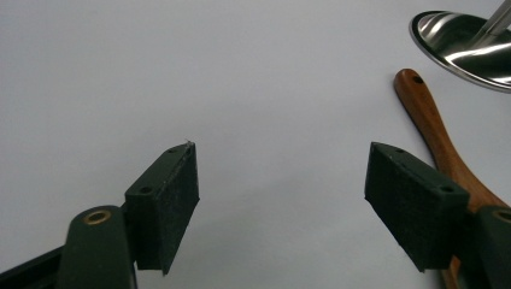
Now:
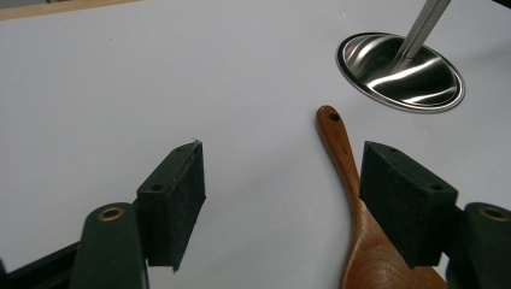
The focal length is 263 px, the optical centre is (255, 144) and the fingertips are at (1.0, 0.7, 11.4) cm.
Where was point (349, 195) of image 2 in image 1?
[438, 154]
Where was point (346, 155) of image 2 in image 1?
[435, 116]
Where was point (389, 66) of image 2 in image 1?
[471, 41]
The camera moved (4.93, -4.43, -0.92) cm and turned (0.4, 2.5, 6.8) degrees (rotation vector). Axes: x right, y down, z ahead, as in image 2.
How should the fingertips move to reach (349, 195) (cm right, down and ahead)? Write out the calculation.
In image 1: (438, 154)
Lens distortion: small
With the camera's turn undone = (438, 154) rotated by (-0.4, -2.5, -6.8) degrees = (421, 135)
Parallax in x = 421 - 349 = 72 px
Pixels from centre = 421 - 255 = 166 px
Depth = (focal length × move right - pixels from centre × move ahead) / parallax = (263 × 4.93 - 166 × (-0.92)) / 72 = (1296.59 - (-152.72)) / 72 = 1449.31 / 72 = 20.1 cm
Right of the camera = (x - centre x) × depth / focal length = (349 - 255) × 20.1 / 263 = 7.2 cm
Down from the camera = (y - centre y) × depth / focal length = (195 - 144) × 20.1 / 263 = 3.9 cm
Offset = (right, down, depth) - fingertips = (7.2, 3.9, 20.1) - (1.0, 0.7, 11.4) = (6.2, 3.2, 8.7) cm
Is that point where the fingertips would close? no
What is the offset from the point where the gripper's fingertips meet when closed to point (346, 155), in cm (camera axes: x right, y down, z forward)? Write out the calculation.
In image 1: (435, 116)
Lens distortion: small
With the camera's turn undone = (435, 116) rotated by (-0.4, -2.5, -6.8) degrees = (414, 99)
Parallax in x = 414 - 346 = 68 px
Pixels from centre = 414 - 255 = 159 px
Depth = (focal length × move right - pixels from centre × move ahead) / parallax = (263 × 4.93 - 159 × (-0.92)) / 68 = (1296.59 - (-146.28)) / 68 = 1442.87 / 68 = 21.2 cm
Right of the camera = (x - centre x) × depth / focal length = (346 - 255) × 21.2 / 263 = 7.3 cm
Down from the camera = (y - centre y) × depth / focal length = (155 - 144) × 21.2 / 263 = 0.9 cm
Offset = (right, down, depth) - fingertips = (7.3, 0.9, 21.2) - (1.0, 0.7, 11.4) = (6.3, 0.2, 9.8) cm
Is that point where the fingertips would close? no
